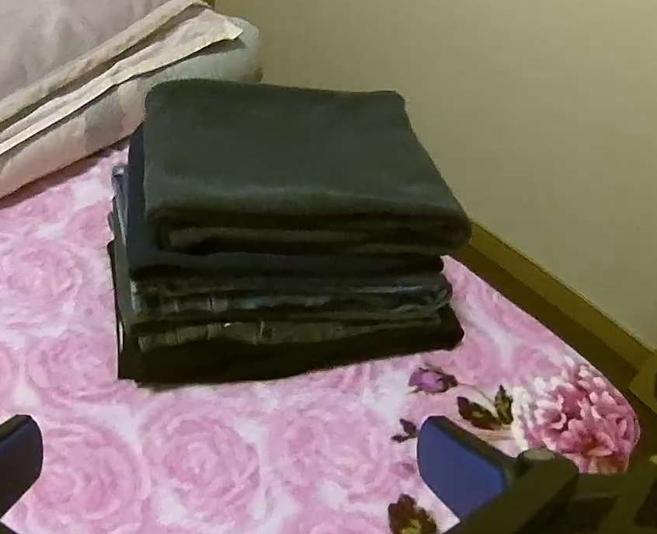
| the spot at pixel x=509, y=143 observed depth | 153.2 cm |
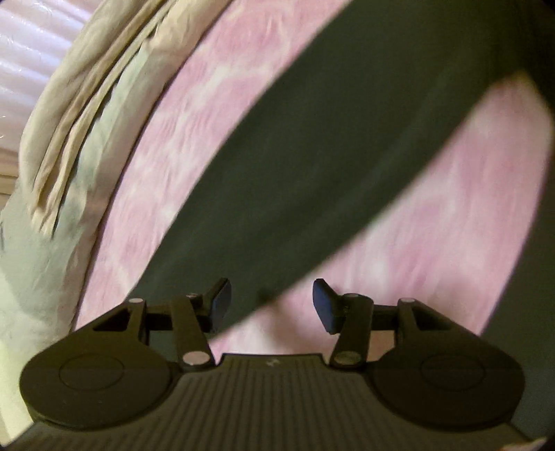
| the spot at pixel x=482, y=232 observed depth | 15.0 cm |
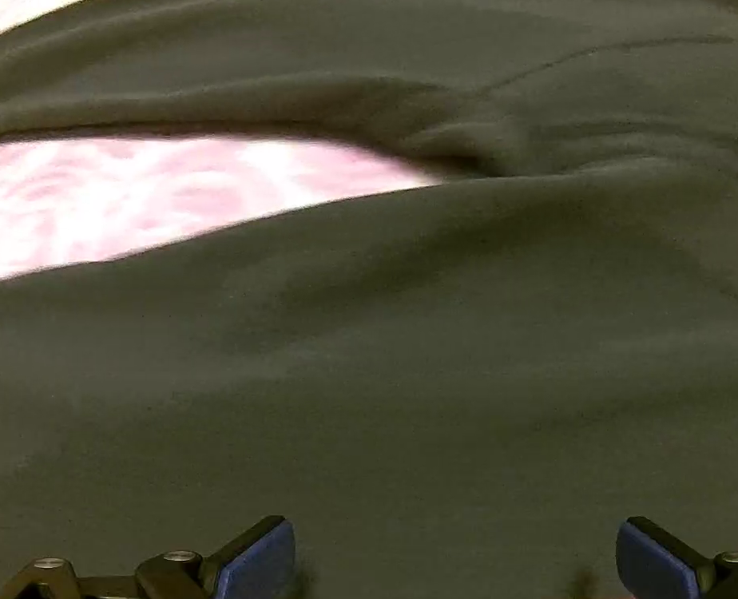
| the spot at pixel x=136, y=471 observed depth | 21.1 cm |
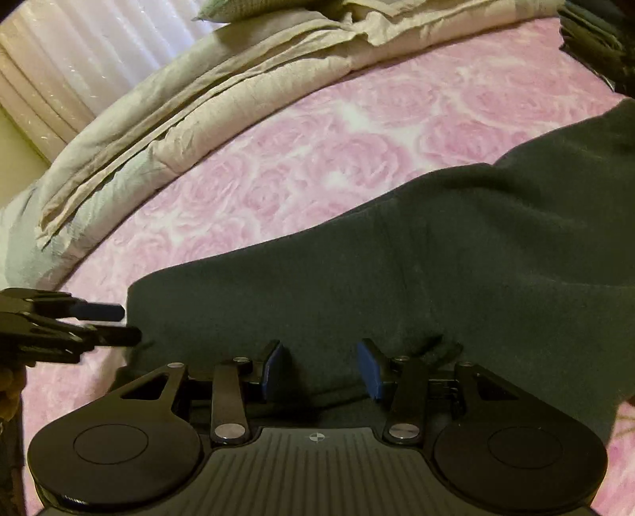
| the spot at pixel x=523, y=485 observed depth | 3.4 cm |
